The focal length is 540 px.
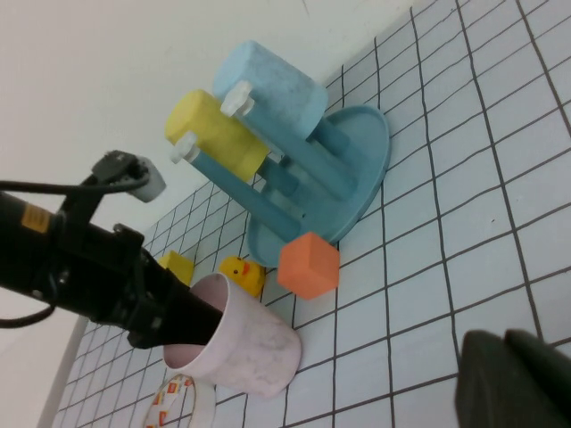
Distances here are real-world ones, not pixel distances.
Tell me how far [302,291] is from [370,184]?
9.4cm

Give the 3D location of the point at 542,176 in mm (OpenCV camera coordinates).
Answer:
(143, -24, 295)

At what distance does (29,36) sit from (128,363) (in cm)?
34.4

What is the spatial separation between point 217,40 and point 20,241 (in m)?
0.319

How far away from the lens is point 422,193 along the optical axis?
35.7 centimetres

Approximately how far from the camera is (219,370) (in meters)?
0.330

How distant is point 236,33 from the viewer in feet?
1.726

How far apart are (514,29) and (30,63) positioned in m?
0.461

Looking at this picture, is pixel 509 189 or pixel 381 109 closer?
pixel 509 189

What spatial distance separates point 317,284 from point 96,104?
1.191 ft

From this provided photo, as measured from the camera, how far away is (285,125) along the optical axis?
1.310 ft

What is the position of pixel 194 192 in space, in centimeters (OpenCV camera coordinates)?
(-10.5, -3.5, 67.1)

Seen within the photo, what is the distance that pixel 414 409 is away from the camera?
27.8 centimetres

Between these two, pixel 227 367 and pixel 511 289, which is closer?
pixel 511 289

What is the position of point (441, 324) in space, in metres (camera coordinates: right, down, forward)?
(0.088, 0.056, 0.293)

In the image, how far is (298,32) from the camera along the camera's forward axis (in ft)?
1.706

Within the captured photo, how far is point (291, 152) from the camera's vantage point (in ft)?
1.300

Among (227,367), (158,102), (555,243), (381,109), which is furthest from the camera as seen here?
(158,102)

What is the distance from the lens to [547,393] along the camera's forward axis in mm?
90

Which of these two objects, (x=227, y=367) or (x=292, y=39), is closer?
(x=227, y=367)

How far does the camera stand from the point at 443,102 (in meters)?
0.390

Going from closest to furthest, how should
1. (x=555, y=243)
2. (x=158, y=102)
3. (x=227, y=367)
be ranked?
1. (x=555, y=243)
2. (x=227, y=367)
3. (x=158, y=102)

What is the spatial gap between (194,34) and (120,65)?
0.089 m
